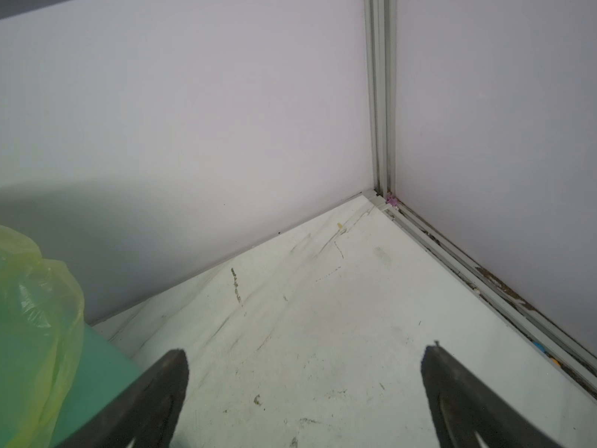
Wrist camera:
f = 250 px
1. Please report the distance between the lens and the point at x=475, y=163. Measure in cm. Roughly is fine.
It's roughly 32 cm from the lens.
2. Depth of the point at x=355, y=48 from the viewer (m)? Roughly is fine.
Around 0.37 m.
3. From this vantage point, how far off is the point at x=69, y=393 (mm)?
Looks like 231 mm.
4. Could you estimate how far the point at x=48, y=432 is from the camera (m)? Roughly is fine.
The point at x=48, y=432 sits about 0.21 m away.
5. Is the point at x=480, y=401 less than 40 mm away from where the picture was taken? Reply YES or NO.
NO
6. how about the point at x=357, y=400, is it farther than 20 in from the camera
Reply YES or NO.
NO
